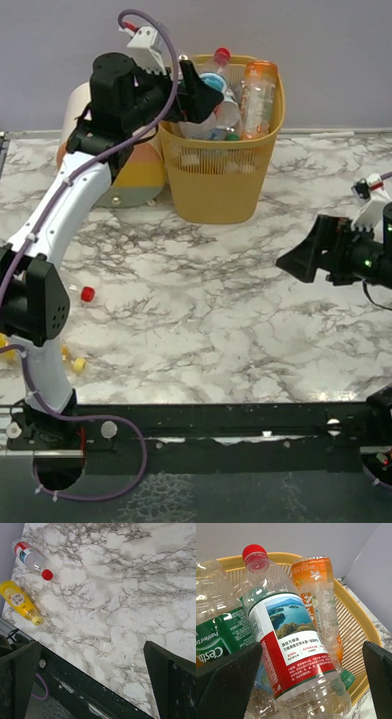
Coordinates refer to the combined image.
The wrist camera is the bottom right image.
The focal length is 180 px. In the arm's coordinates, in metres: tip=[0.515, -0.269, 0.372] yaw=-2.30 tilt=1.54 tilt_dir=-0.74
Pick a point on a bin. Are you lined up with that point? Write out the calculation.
Bin: pixel (358, 610)
Spot straight below the gripper: (308, 650)
Error right in the image ≈ 0.096 m
Error up in the image ≈ 0.116 m
Image right, in the arm's axes = (cos(yaw), sin(yaw)) = (cos(-2.30), sin(-2.30)) = (-0.666, -0.746)
Image up, in the arm's axes = (-sin(yaw), cos(yaw)) = (0.746, -0.666)
Move = error right · image right + error up · image up = 0.096 · (-0.666, -0.746) + 0.116 · (0.746, -0.666) = (0.023, -0.149) m
New position = tip + move = (0.515, -0.269) + (0.023, -0.149) = (0.538, -0.418) m
Distance to move = √(0.023² + (-0.149)²) = 0.151 m
Lined up (within 0.02 m)? 0.151 ≥ 0.02, so no
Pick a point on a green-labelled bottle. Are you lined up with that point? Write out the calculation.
Green-labelled bottle: pixel (211, 624)
Spot straight below the gripper: (308, 650)
Error right in the image ≈ -0.089 m
Error up in the image ≈ 0.026 m
Image right, in the arm's axes = (cos(yaw), sin(yaw)) = (cos(-2.30), sin(-2.30)) = (-0.666, -0.746)
Image up, in the arm's axes = (-sin(yaw), cos(yaw)) = (0.746, -0.666)
Move = error right · image right + error up · image up = -0.089 · (-0.666, -0.746) + 0.026 · (0.746, -0.666) = (0.079, 0.049) m
New position = tip + move = (0.515, -0.269) + (0.079, 0.049) = (0.594, -0.220) m
Distance to move = √(0.079² + 0.049²) = 0.093 m
Lined up (within 0.02 m)? 0.093 ≥ 0.02, so no
